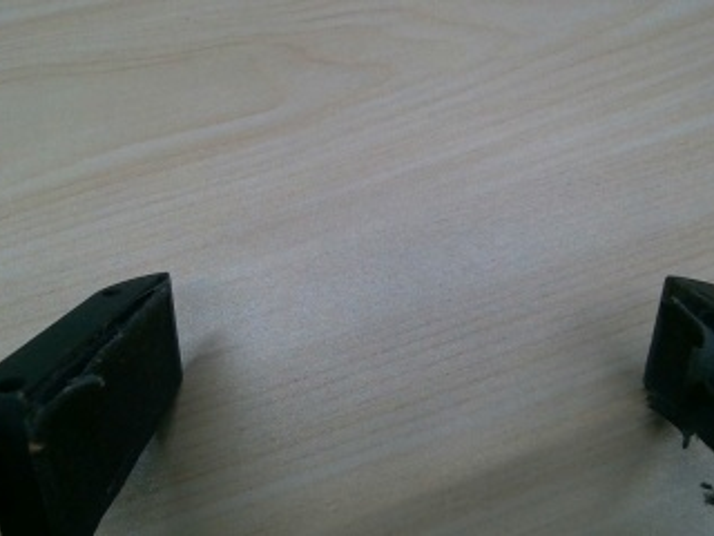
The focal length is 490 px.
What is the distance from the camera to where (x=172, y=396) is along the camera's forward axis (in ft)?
0.31

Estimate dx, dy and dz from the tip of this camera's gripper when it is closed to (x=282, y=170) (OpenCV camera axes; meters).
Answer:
(-0.031, -0.032, 0.008)

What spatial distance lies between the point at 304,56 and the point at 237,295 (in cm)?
7.4

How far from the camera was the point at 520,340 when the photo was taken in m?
0.10

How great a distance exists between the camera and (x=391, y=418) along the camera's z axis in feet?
0.31

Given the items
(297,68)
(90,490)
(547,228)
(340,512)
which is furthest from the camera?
(297,68)

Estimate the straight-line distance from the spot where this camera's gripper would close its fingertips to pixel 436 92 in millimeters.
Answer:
59

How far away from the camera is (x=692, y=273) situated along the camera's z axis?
105mm

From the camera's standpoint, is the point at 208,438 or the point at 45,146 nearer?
the point at 208,438

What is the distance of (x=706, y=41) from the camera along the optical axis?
13.7 cm

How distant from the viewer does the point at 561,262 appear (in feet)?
0.35

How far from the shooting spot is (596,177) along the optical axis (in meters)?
0.12

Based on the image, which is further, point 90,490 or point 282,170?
point 282,170

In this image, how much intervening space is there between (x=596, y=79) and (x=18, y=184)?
15.4 centimetres

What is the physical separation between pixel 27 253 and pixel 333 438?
83mm

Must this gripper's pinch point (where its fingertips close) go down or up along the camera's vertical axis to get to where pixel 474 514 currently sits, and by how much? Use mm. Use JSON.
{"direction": "down", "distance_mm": 37}

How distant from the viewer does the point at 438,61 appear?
13.6cm

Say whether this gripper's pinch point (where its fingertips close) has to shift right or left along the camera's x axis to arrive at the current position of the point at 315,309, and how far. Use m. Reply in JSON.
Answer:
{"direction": "left", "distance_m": 0.021}

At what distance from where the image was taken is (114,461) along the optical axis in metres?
0.07

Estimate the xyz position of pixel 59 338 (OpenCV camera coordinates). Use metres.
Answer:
(-0.040, 0.009, 0.065)

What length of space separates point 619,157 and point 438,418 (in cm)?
8.0

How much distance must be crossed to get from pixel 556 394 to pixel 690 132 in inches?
3.19

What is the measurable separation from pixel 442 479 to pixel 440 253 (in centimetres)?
4.7

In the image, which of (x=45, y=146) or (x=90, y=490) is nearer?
(x=90, y=490)

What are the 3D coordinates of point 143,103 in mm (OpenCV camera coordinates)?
(-58, -45, 132)

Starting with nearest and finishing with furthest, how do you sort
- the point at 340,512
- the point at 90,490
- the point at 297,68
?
the point at 90,490
the point at 340,512
the point at 297,68

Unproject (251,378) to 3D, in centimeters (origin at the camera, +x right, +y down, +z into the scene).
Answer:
(-2.1, 2.2, 9.9)
